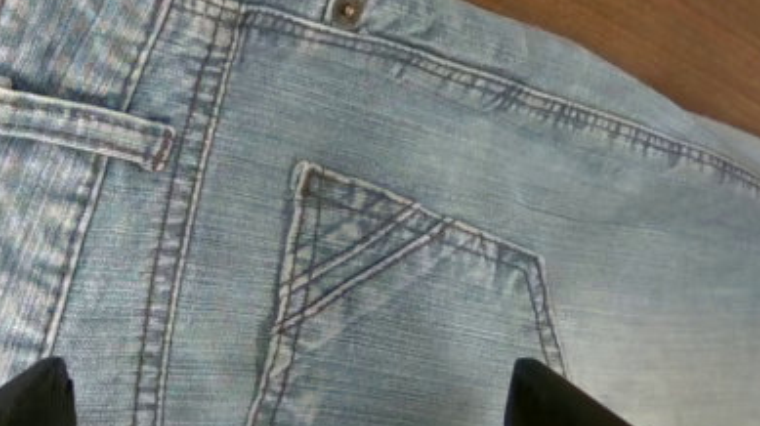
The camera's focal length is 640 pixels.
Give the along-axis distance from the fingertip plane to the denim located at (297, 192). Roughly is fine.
11 cm
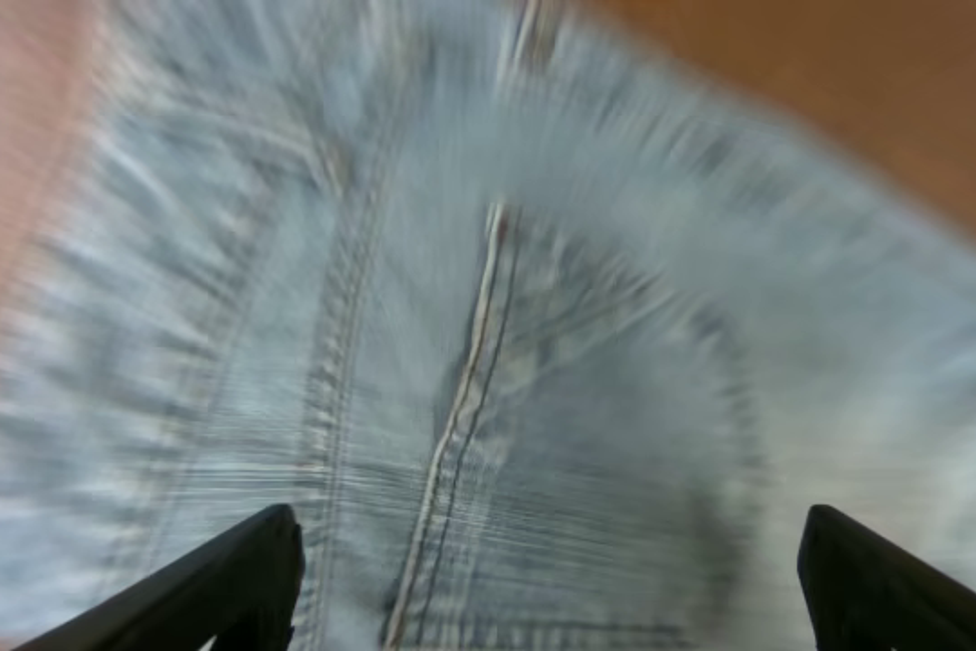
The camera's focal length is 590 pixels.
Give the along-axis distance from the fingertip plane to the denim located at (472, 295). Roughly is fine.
12 cm
